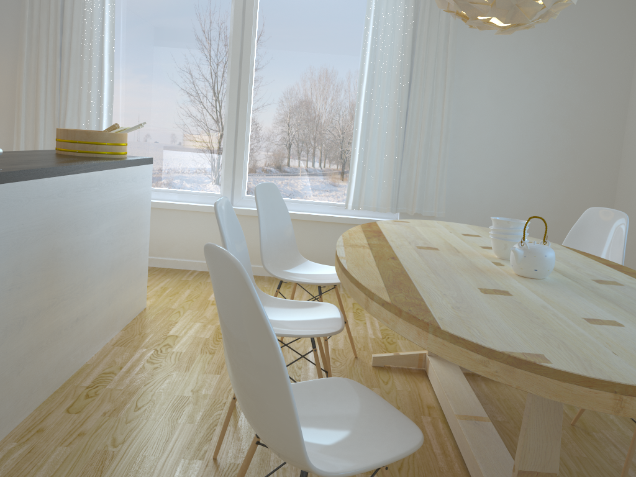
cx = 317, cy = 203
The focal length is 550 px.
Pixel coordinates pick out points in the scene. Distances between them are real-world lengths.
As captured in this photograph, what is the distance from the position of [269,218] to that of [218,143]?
1.83m

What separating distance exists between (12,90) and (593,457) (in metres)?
4.56

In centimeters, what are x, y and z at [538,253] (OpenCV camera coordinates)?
(74, 17, 185)

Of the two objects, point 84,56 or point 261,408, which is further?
point 84,56

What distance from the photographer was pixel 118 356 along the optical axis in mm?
2710

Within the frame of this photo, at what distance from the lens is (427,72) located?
4230mm

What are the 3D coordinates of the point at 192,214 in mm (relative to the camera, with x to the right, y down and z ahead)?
(-1014, 87, 4455)

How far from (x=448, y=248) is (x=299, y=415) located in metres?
1.18

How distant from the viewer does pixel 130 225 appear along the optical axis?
10.1ft

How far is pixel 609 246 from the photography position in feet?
9.43

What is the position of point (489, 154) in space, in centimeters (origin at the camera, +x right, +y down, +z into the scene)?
(136, -39, 436)

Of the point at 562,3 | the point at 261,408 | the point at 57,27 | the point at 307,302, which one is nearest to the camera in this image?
the point at 261,408

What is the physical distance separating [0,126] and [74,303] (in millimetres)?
2668

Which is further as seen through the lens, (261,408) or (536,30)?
(536,30)

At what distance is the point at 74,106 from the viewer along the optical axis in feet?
14.0

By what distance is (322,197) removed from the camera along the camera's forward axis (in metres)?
4.52

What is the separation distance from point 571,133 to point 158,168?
332 centimetres

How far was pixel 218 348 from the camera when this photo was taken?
292 cm

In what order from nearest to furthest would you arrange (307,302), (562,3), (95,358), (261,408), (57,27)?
(261,408)
(562,3)
(307,302)
(95,358)
(57,27)

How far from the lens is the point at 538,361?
1.12 meters

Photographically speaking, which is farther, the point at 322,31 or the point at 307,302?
the point at 322,31

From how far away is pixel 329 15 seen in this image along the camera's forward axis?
4350mm

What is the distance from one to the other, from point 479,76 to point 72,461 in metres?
3.72
